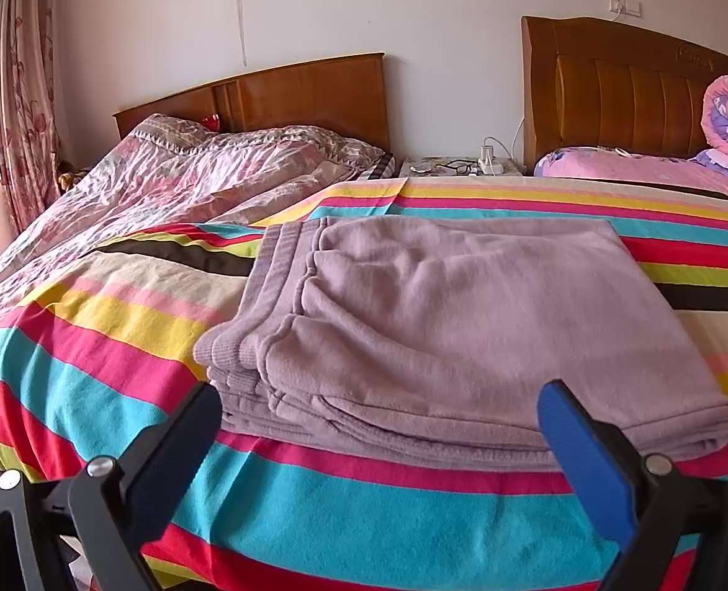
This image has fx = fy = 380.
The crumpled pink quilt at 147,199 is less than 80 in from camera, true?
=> yes
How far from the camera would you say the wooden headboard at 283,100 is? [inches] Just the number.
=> 60.4
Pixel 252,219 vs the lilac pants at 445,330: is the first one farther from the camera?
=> yes
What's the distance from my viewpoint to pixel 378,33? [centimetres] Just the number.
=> 135.9
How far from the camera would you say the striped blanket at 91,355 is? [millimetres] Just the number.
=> 280
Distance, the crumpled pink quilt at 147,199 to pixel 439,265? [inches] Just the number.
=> 56.0
